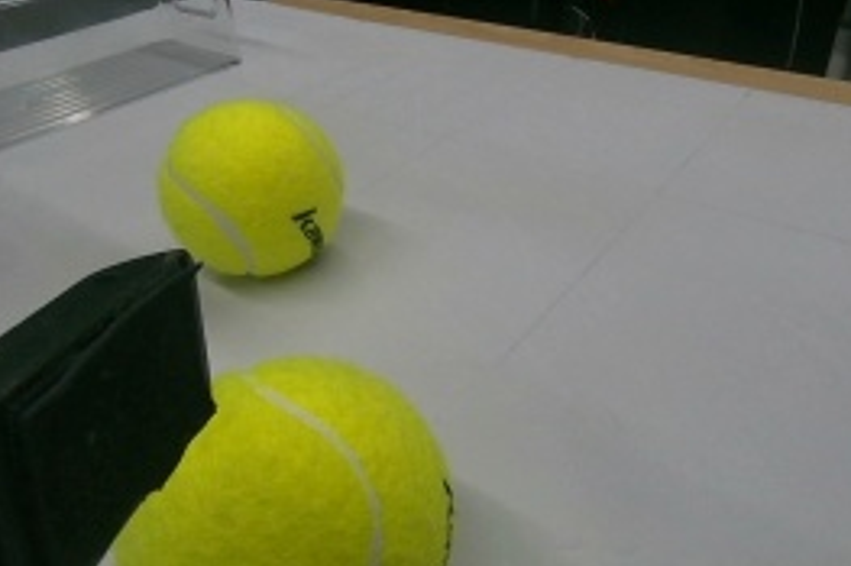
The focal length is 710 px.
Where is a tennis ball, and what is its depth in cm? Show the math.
Position in the image: (250, 169)
Opposite edges: (160, 189), (341, 189)
Span in pixels = 341 - 160 = 181 px
Physical span: about 6.2 cm
Depth = focal length * physical span / span in pixels = 710 * 6.2 / 181 = 24.3 cm
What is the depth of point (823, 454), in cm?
19.6
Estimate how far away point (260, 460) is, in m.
0.119
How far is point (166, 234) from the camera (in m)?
0.302
